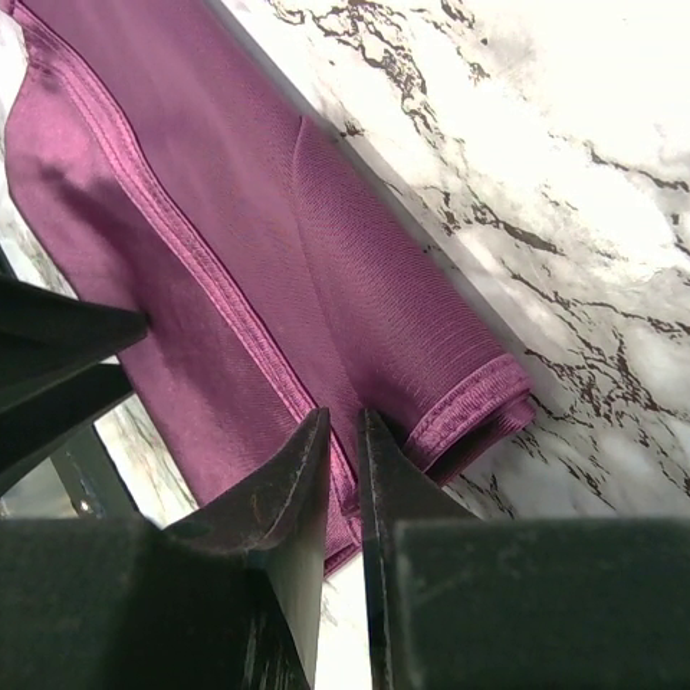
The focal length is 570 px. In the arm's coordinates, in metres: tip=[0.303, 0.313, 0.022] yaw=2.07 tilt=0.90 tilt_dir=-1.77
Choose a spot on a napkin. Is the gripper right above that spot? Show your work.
Napkin: at (191, 214)
Going straight down, the gripper lands at: (359, 415)
Gap right in the picture ≈ -0.076 m
Gap up in the picture ≈ 0.048 m
Picture right, in the arm's axes = (cos(yaw), sin(yaw)) = (cos(2.07), sin(2.07)) = (-0.479, 0.878)
Picture up, in the arm's axes = (-sin(yaw), cos(yaw)) = (-0.878, -0.479)
Move = gap right × picture right + gap up × picture up = -0.076 × (-0.479, 0.878) + 0.048 × (-0.878, -0.479) = (-0.006, -0.090) m
New position = tip + move = (0.303, 0.313) + (-0.006, -0.090) = (0.297, 0.223) m
Length of the move = √((-0.006)² + (-0.090)²) = 0.090 m
Lined up (within 0.02 m)? 0.090 ≥ 0.02, so no
